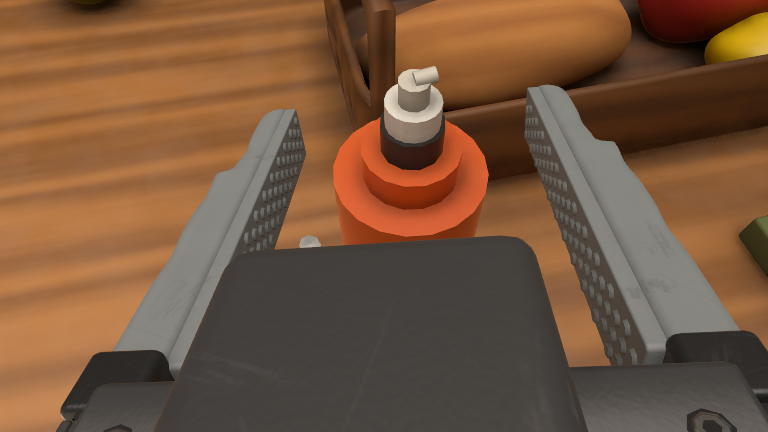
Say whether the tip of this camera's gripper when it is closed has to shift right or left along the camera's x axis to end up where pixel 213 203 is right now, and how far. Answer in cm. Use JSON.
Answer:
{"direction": "left", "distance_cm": 4.9}

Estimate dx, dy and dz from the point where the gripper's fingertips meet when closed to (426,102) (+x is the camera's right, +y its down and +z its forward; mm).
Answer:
(7, -11, 22)

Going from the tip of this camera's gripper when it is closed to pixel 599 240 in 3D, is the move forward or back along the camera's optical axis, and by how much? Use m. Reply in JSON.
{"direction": "back", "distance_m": 0.069}

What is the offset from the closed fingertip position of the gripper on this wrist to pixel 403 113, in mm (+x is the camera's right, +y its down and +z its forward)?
(-2, -7, 23)

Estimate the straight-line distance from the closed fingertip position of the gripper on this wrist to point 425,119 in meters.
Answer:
0.023

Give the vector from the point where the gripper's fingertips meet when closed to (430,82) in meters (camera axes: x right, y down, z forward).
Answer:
(0.008, -0.017, 0.017)

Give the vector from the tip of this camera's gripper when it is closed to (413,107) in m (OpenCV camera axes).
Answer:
(0.002, -0.009, 0.022)

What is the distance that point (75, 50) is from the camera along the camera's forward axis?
53.8 centimetres

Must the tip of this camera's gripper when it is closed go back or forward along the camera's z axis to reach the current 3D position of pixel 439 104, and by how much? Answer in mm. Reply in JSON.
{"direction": "forward", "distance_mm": 26}

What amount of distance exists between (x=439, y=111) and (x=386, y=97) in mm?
21

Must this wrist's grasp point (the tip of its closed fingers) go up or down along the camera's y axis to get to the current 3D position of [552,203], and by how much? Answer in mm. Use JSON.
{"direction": "down", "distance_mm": 27}

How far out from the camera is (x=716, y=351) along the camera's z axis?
72 millimetres

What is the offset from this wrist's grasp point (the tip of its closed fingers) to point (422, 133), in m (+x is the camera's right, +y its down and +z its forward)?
(0.006, -0.001, 0.026)

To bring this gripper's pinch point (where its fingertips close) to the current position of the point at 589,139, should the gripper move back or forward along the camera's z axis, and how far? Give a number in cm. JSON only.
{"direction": "back", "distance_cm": 4.0}

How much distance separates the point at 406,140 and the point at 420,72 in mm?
26

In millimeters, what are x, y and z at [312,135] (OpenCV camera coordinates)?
(-65, -73, 469)

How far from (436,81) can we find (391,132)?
0.026 m

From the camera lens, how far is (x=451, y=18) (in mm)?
435

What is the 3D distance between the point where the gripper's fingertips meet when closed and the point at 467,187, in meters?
0.064

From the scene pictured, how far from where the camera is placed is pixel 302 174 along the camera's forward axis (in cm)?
44.4
